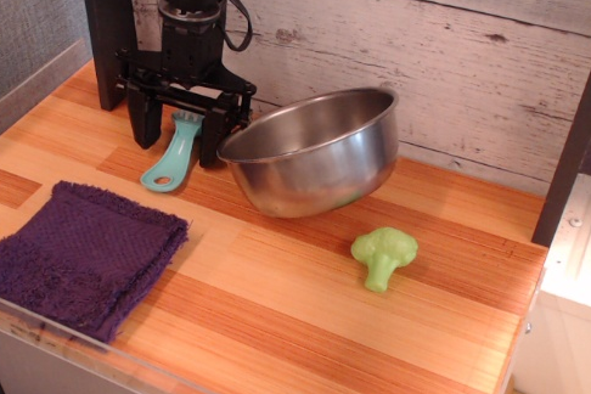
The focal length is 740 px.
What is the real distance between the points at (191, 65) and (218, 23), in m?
0.036
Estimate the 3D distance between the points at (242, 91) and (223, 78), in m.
0.020
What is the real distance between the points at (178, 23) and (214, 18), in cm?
2.4
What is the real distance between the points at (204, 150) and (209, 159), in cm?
0.8
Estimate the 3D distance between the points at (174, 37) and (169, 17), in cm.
1.8
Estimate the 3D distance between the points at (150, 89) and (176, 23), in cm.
6.6
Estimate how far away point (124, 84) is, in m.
0.524
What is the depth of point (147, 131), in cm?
54.0
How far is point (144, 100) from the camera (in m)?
0.514
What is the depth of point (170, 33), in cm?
48.0
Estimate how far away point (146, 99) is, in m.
0.517
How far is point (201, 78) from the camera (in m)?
0.499
